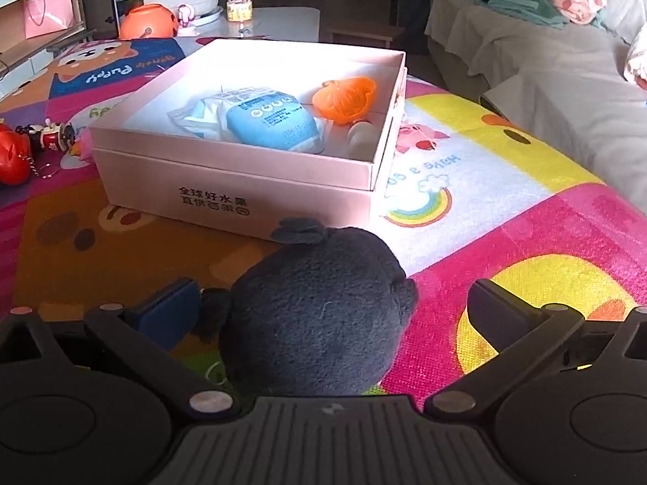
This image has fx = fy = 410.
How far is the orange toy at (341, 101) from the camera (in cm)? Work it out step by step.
Actual size ≈ 5.7 cm
Endpoints: (313, 105), (374, 97)
Apparent size = √((374 − 313)² + (105 − 97)²) = 62 px
Depth = focal length × actual size / apparent size = 410 × 5.7 / 62 = 37.7 cm
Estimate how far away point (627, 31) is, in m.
1.135
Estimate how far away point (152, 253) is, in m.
0.247
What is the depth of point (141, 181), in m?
0.258
